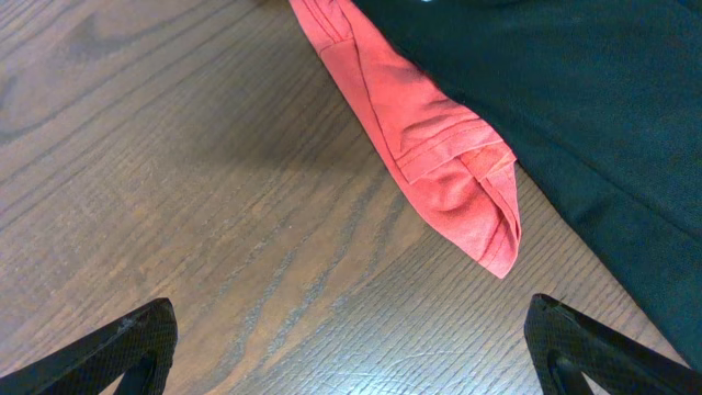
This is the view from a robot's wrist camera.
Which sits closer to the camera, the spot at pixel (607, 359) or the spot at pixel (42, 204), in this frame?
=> spot at pixel (607, 359)
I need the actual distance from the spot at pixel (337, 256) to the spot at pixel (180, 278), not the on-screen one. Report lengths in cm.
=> 10.7
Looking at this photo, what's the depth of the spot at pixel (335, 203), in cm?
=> 23.6
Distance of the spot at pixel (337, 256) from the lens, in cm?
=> 23.1
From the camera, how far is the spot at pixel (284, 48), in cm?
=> 25.4
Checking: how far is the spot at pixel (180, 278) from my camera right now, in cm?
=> 23.7
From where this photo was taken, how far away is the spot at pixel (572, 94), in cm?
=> 22.4
